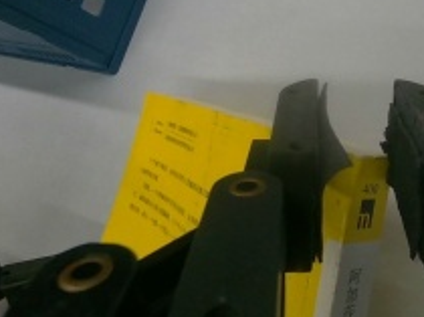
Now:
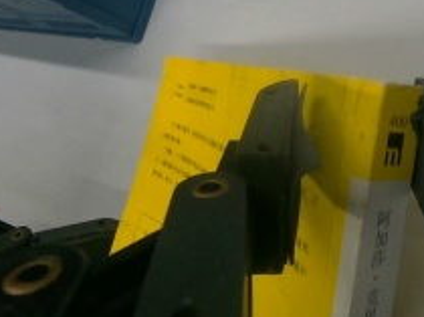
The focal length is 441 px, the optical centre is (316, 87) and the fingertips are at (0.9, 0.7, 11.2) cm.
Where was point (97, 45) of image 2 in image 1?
[70, 73]
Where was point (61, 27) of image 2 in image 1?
[33, 53]
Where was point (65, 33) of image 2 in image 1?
[35, 58]
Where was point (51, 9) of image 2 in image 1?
[28, 38]
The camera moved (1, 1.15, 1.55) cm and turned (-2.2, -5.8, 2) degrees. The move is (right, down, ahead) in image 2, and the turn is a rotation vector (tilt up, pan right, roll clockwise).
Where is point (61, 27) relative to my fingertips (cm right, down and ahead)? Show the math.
Same point in image 1: (33, 53)
Lens distortion: small
With the camera's turn undone = (33, 53) rotated by (2.2, 5.8, -2) degrees = (90, 47)
Shift in x = 90 - 61 = 29 px
Pixels from centre = 90 - 316 = -226 px
Depth = (focal length * move right - pixels from centre * move ahead) / shift = (441 * 1 - (-226) * 1.55) / 29 = (441 - (-350.3)) / 29 = 791.3 / 29 = 27.3 cm
Right of the camera = (x - centre x) * depth / focal length = (61 - 316) * 27.3 / 441 = -15.8 cm
Down from the camera = (y - centre y) * depth / focal length = (27 - 87) * 27.3 / 441 = -3.7 cm
From the fingertips = (right, down, depth) - fingertips = (-15.8, -3.7, 27.3) - (0.9, 0.7, 11.2) = (-16.7, -4.4, 16.1) cm
Between the fingers? no
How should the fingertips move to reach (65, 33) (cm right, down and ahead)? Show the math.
Same point in image 1: (35, 58)
Lens distortion: small
With the camera's turn undone = (35, 58) rotated by (2.2, 5.8, -2) degrees = (92, 52)
Shift in x = 92 - 65 = 27 px
Pixels from centre = 92 - 316 = -224 px
Depth = (focal length * move right - pixels from centre * move ahead) / shift = (441 * 1 - (-224) * 1.55) / 27 = (441 - (-347.2)) / 27 = 788.2 / 27 = 29.2 cm
Right of the camera ≈ -16.8 cm
Down from the camera ≈ -3.6 cm
From the fingertips = (right, down, depth) - fingertips = (-16.8, -3.6, 29.2) - (0.9, 0.7, 11.2) = (-17.7, -4.3, 18.0) cm
Between the fingers? no
